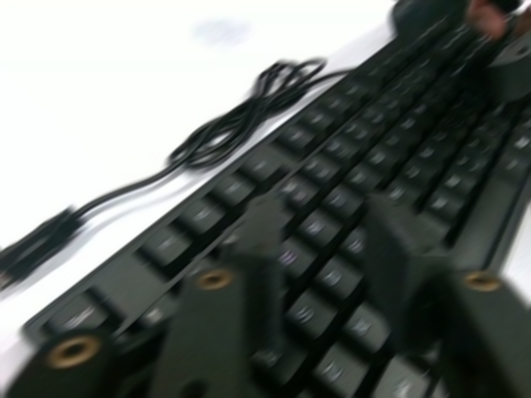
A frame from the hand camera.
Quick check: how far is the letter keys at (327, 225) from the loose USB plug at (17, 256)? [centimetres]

About 12.6 cm, straight-line.

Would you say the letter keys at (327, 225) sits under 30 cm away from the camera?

yes

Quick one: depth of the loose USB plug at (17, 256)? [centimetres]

Roughly 15.1 cm from the viewpoint.

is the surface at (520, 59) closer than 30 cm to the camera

yes

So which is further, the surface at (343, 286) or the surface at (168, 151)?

The surface at (168, 151), by depth.

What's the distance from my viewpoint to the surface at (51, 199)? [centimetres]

About 18.2 cm from the camera.

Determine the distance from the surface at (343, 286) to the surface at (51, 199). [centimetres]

14.4 cm

